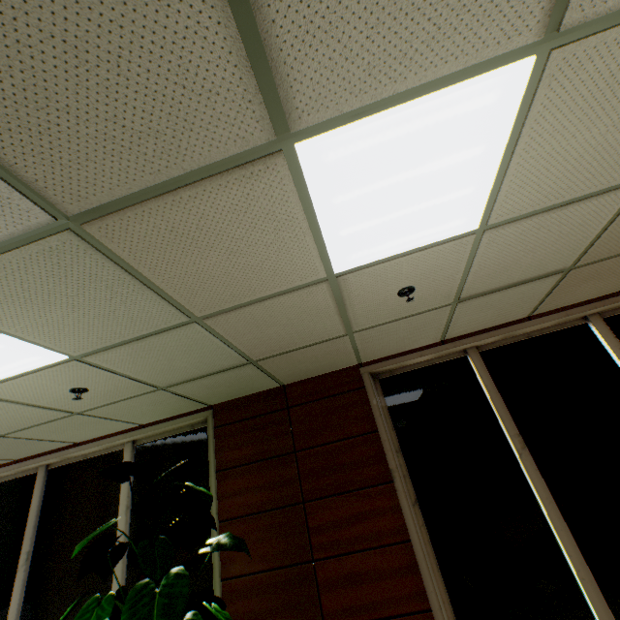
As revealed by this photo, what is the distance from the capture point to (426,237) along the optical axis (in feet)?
6.36

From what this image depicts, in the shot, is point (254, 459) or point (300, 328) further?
point (254, 459)

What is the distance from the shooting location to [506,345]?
145 inches

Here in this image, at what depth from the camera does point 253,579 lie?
3.11 m

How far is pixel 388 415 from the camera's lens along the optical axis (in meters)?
3.63

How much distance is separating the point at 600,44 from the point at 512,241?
1.19 m

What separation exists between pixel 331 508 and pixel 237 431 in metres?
1.38

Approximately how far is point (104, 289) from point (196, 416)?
2724 mm

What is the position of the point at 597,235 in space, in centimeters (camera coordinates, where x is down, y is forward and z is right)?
(-57, 237, 219)

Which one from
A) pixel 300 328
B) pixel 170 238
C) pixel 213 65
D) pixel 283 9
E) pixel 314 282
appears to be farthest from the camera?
pixel 300 328

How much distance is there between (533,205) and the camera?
6.18 feet

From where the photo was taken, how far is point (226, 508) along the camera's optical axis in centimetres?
346

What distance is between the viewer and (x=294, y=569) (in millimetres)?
3064

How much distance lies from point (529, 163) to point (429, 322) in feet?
5.80

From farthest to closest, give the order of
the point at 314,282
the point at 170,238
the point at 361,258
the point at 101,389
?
1. the point at 101,389
2. the point at 314,282
3. the point at 361,258
4. the point at 170,238

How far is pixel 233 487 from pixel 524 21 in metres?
4.21

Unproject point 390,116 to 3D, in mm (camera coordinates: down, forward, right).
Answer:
(-767, 1229, 321)

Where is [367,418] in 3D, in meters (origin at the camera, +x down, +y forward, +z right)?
(1.23, 3.53, 0.66)

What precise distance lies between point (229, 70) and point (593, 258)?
3.16m

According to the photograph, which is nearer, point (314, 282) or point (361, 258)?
point (361, 258)

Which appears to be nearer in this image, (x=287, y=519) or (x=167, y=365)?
(x=167, y=365)

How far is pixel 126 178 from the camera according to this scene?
48.3 inches

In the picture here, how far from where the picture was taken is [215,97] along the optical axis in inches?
41.3
